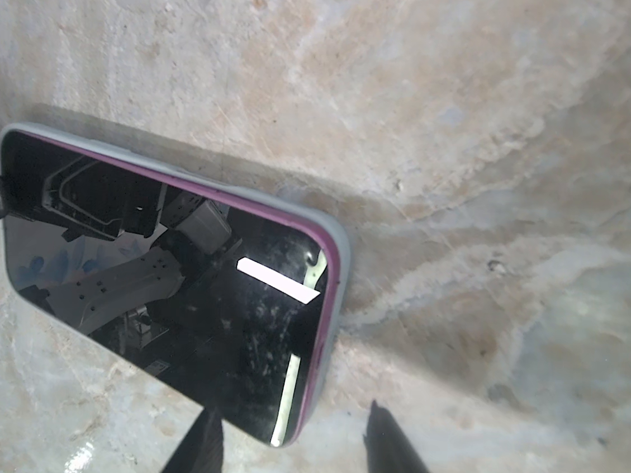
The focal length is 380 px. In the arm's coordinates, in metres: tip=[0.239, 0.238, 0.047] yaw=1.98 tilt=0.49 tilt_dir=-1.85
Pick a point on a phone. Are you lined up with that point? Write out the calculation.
Phone: at (197, 273)
Where the gripper would land: (321, 373)
Offset right in the picture ≈ -0.043 m
Offset up in the picture ≈ 0.026 m
Picture right, in the arm's axes = (cos(yaw), sin(yaw)) = (cos(1.98), sin(1.98)) = (-0.398, 0.917)
Picture up, in the arm's axes = (-sin(yaw), cos(yaw)) = (-0.917, -0.398)
Move = offset right · picture right + offset up · picture up = -0.043 · (-0.398, 0.917) + 0.026 · (-0.917, -0.398) = (-0.007, -0.050) m
New position = tip + move = (0.239, 0.238) + (-0.007, -0.050) = (0.232, 0.188) m
Distance to move = √((-0.007)² + (-0.050)²) = 0.050 m
Lined up (within 0.02 m)? 0.050 ≥ 0.02, so no
